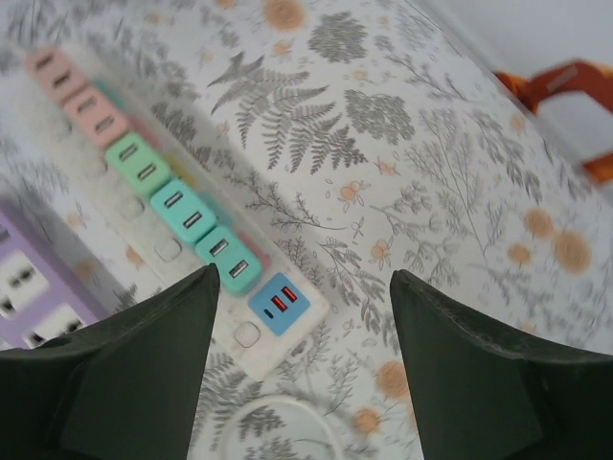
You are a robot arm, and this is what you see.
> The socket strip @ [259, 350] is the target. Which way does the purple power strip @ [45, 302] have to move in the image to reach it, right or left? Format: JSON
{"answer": "right"}
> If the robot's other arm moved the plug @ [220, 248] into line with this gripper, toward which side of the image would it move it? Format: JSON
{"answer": "right"}
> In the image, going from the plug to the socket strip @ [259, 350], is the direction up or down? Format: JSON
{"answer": "down"}
